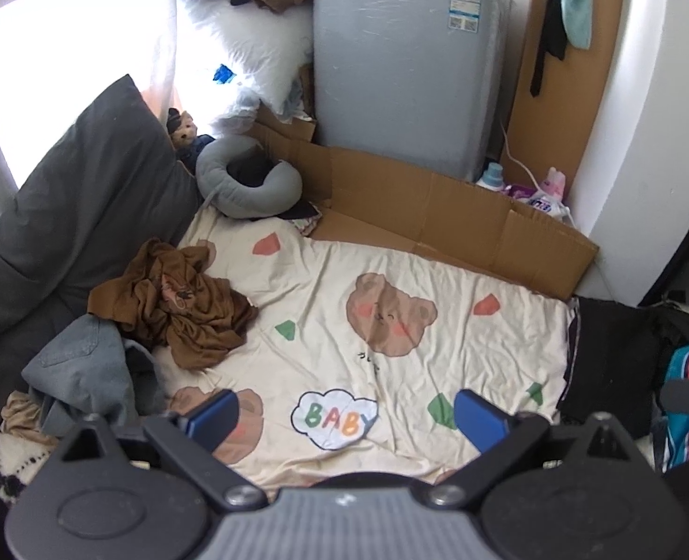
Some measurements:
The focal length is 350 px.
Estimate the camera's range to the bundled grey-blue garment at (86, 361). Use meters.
0.470 meters or so.

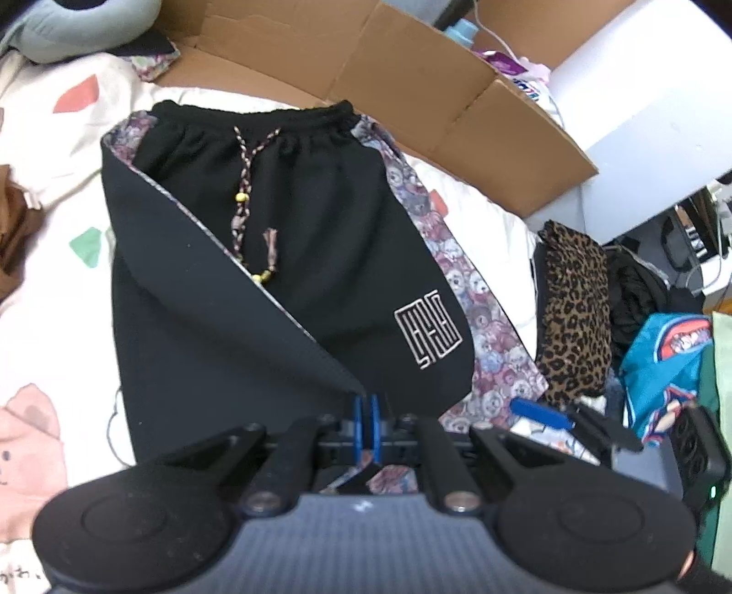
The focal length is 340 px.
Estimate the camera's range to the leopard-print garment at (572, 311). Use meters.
0.453 meters or so.

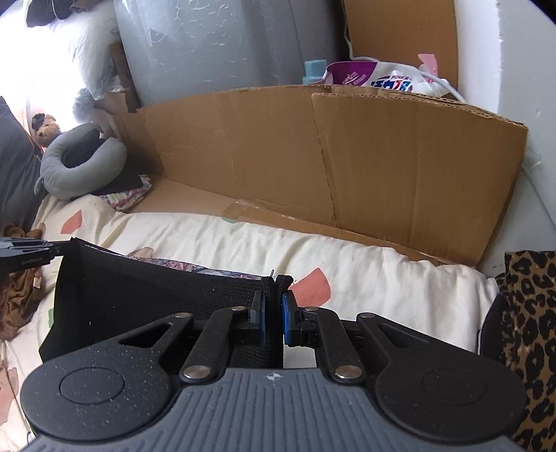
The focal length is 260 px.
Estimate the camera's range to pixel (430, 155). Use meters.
0.225 meters or so.

